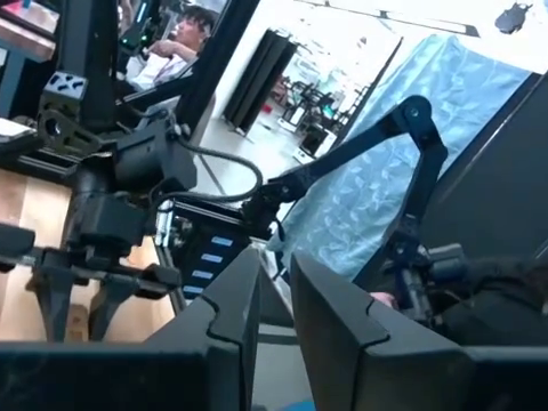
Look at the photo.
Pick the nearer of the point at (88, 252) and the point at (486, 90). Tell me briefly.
The point at (88, 252) sits closer.
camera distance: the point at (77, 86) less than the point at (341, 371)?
Nope
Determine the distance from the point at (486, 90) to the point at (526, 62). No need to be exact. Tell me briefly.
7 inches or so.
